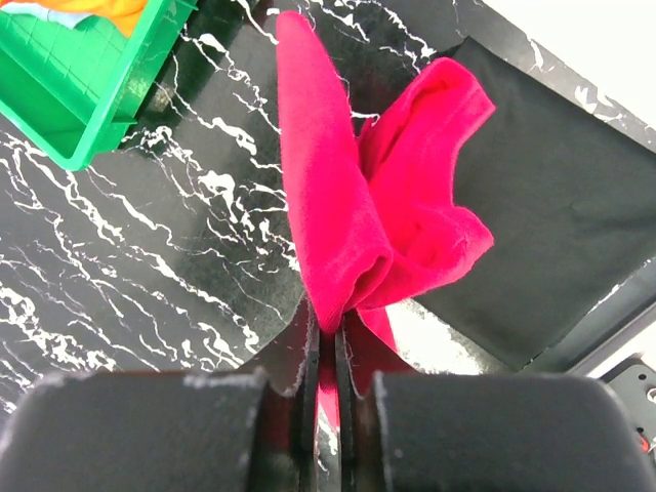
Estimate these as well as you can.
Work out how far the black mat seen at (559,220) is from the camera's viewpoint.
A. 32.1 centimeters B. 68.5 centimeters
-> A
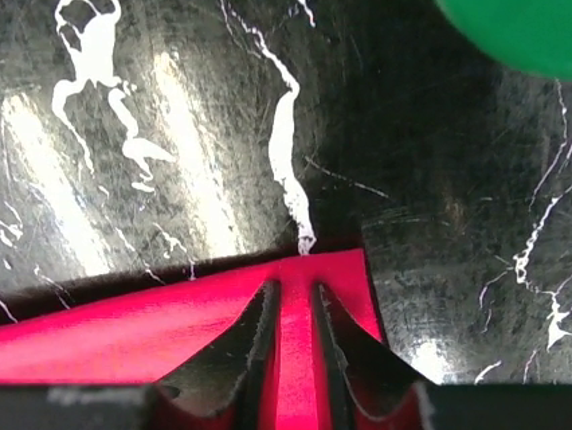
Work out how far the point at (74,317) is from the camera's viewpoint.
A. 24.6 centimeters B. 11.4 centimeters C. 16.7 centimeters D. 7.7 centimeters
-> C
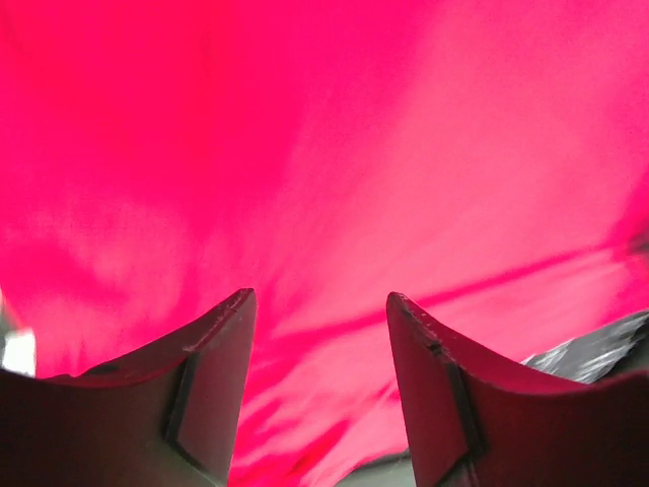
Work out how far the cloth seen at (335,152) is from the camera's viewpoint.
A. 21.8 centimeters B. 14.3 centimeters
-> A
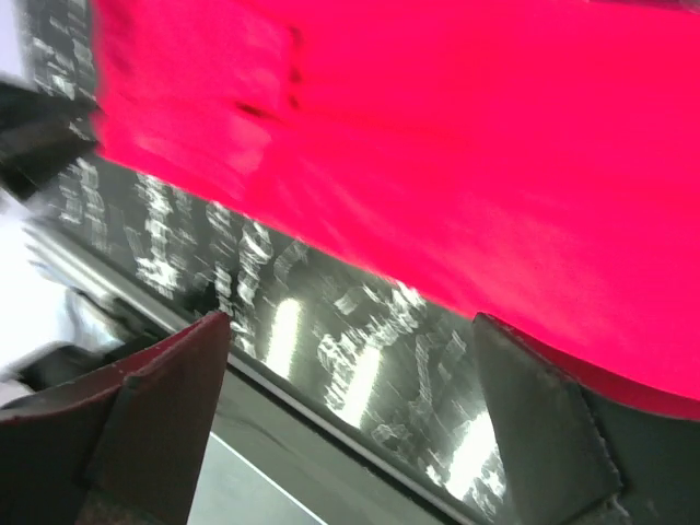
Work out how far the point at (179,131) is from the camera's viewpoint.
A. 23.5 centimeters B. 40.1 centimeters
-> B
